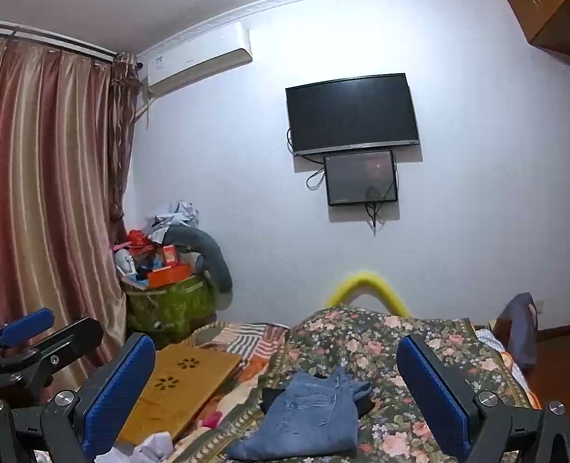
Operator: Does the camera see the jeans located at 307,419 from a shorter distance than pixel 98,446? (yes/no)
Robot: no
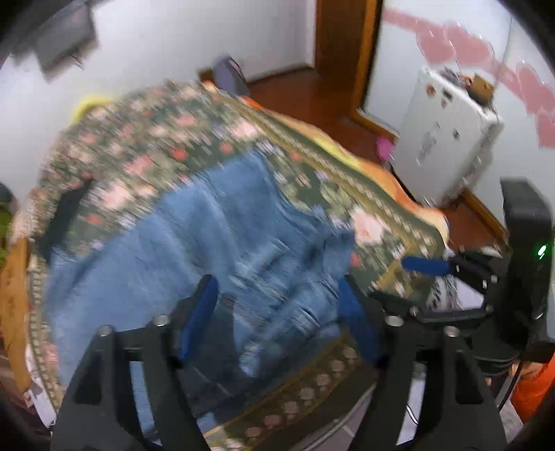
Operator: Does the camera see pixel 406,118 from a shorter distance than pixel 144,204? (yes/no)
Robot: no
